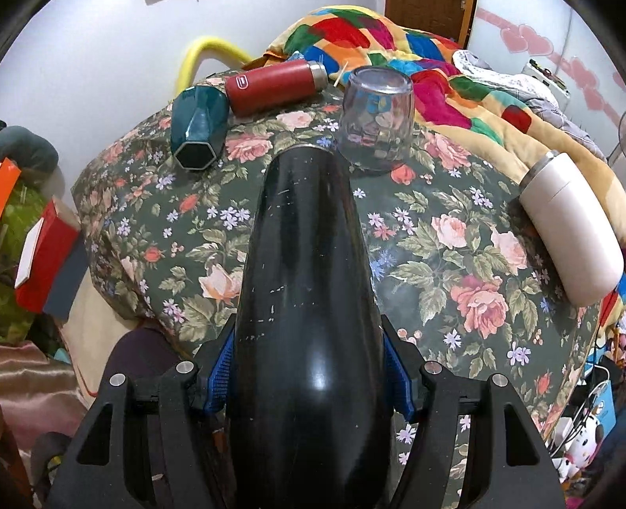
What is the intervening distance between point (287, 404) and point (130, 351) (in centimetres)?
32.2

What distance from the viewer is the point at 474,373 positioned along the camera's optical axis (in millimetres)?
135

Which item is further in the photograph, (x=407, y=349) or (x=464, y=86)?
(x=464, y=86)

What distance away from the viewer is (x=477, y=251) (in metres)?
0.173

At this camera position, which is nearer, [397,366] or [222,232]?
[397,366]

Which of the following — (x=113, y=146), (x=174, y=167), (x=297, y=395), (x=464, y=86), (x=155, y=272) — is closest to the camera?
(x=297, y=395)

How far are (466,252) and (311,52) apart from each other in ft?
1.953

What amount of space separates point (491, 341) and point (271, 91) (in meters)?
0.338

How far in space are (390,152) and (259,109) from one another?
6.96 inches

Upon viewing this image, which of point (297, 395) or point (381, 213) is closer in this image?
point (297, 395)

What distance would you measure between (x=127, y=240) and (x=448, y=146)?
0.369 m

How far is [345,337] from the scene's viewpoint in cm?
7.2

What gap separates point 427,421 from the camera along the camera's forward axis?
49mm

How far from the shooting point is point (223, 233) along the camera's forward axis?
0.198 meters

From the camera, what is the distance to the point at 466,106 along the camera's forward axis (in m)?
0.410

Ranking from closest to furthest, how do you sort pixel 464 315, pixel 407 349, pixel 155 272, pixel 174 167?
pixel 407 349 < pixel 464 315 < pixel 155 272 < pixel 174 167

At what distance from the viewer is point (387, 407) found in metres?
0.065

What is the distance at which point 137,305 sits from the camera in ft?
0.863

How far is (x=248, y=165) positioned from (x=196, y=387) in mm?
216

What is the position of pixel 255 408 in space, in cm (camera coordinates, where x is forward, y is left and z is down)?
(6.1, 1.7, 4.6)

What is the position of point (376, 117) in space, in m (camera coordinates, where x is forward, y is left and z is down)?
(0.167, -0.051, -0.109)

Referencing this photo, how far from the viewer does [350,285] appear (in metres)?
0.086

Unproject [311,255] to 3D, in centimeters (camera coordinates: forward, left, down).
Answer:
(9.0, 0.1, 0.1)
